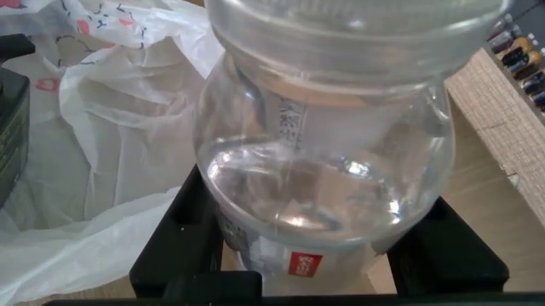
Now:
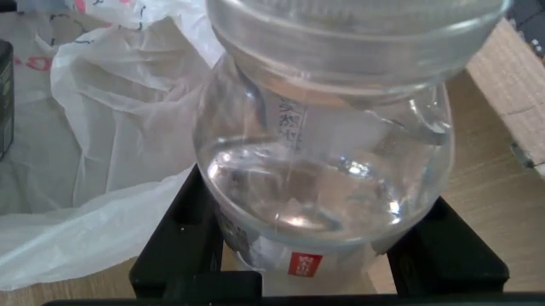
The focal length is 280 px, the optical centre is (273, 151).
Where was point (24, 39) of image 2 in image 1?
[33, 62]
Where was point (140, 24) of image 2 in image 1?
[141, 44]
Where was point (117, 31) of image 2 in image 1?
[119, 50]
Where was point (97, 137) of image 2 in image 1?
[104, 152]
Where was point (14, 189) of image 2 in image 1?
[30, 205]
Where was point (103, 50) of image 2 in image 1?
[107, 69]
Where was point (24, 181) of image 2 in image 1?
[39, 198]
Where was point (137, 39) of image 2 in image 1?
[138, 56]
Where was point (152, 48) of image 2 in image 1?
[153, 63]
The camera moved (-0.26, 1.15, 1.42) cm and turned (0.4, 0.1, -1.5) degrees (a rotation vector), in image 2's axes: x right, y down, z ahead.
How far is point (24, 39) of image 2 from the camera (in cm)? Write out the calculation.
Match in image 1: (33, 62)
Lens distortion: small
Corrected for the turn = (33, 62) rotated by (-0.4, -0.1, 1.5) degrees = (35, 58)
Disparity in y = 58 − 39 = 19 px
Pixels from centre = 58 − 151 = -93 px
Depth = (focal length × move down − pixels from centre × move ahead) / disparity = (280 × 1.15 − (-93) × 1.42) / 19 = (322 − (-132.06)) / 19 = 454.06 / 19 = 23.9 cm
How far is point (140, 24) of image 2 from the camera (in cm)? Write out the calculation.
Match in image 1: (141, 44)
Lens distortion: small
Corrected for the turn = (141, 44) rotated by (-0.4, -0.1, 1.5) degrees = (144, 43)
Disparity in y = 43 − 24 = 19 px
Pixels from centre = 43 − 151 = -108 px
Depth = (focal length × move down − pixels from centre × move ahead) / disparity = (280 × 1.15 − (-108) × 1.42) / 19 = (322 − (-153.36)) / 19 = 475.36 / 19 = 25.0 cm
